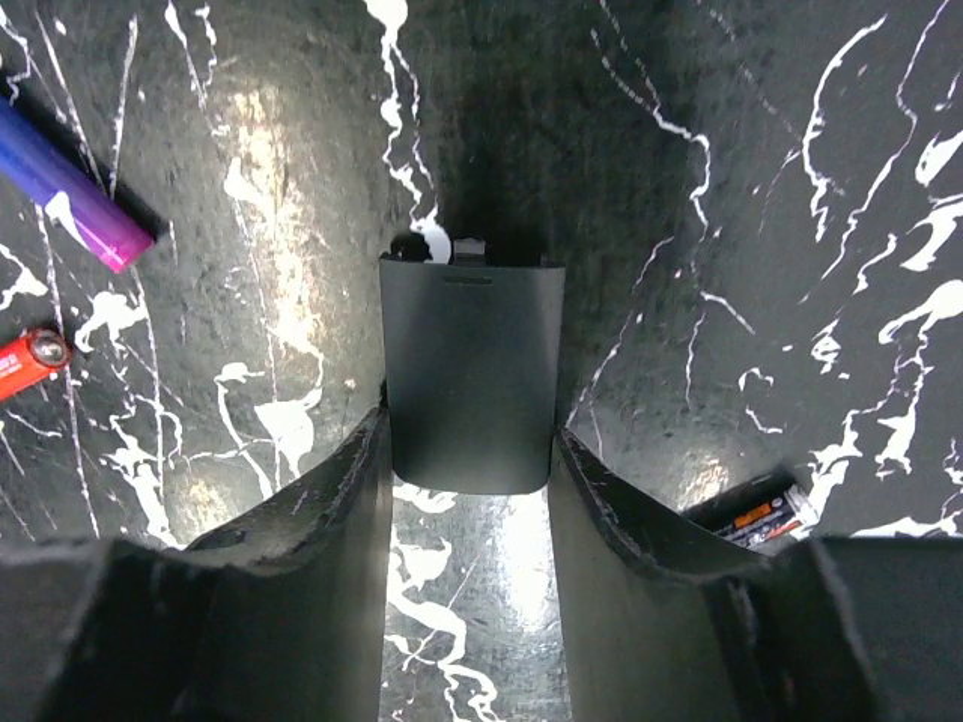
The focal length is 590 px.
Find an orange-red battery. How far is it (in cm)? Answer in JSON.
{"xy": [38, 354], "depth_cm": 13.4}
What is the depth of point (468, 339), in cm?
12.3
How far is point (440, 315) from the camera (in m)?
0.121
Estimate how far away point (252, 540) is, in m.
0.080
